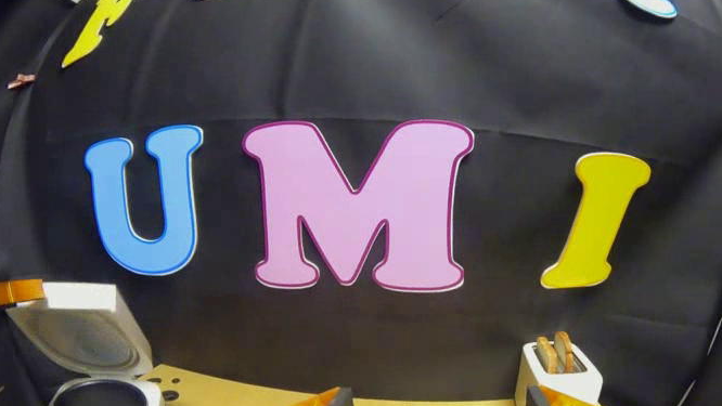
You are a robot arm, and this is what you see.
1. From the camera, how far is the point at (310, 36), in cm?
Approx. 50.9 cm
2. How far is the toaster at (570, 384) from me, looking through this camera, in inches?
Approx. 16.2 in
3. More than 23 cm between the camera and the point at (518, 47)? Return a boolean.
True
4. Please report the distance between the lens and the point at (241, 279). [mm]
Approx. 594 mm
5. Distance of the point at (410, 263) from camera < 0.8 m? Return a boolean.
True
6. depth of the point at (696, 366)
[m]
Approx. 0.397 m
